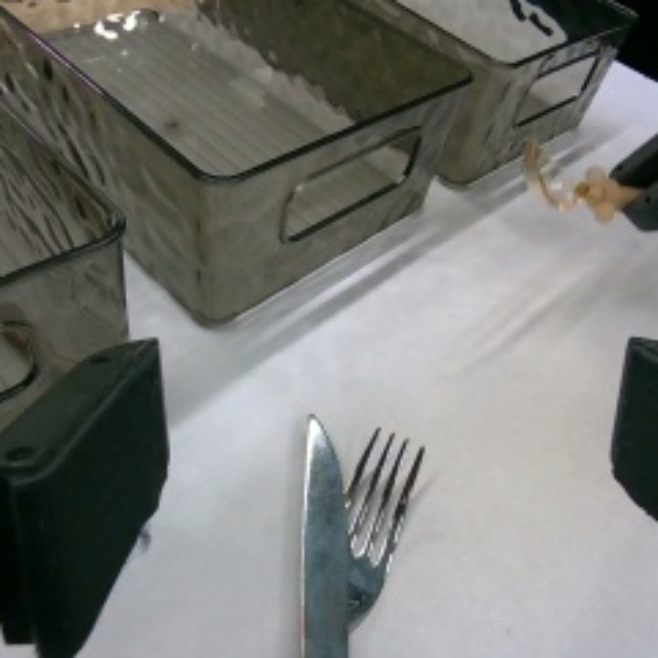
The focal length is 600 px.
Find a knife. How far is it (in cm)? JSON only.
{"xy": [322, 519], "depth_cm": 20.0}
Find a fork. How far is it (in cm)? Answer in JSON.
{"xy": [376, 535], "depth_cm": 20.4}
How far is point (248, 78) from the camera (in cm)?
38.1
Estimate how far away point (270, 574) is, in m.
0.190
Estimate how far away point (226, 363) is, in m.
0.240
